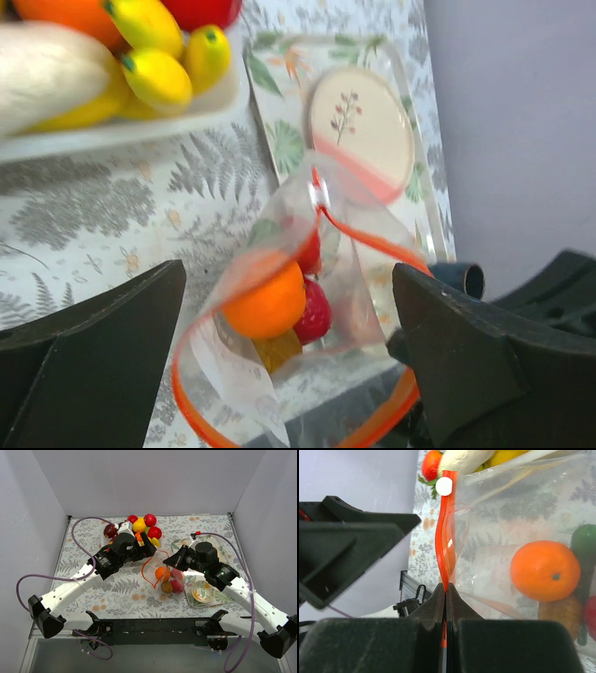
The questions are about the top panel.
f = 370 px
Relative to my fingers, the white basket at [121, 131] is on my left.
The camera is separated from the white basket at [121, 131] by 26.4 cm.
